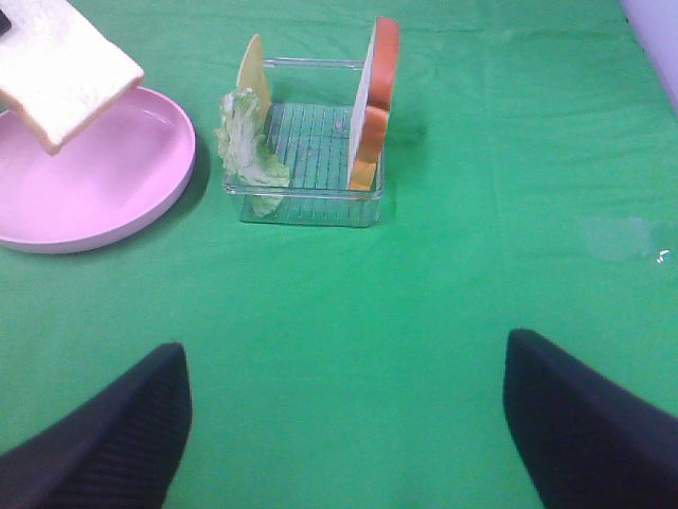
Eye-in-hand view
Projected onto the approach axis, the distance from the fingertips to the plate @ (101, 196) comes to 353 millimetres.
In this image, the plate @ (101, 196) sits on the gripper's left.
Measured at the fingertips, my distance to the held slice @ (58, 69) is 372 millimetres.
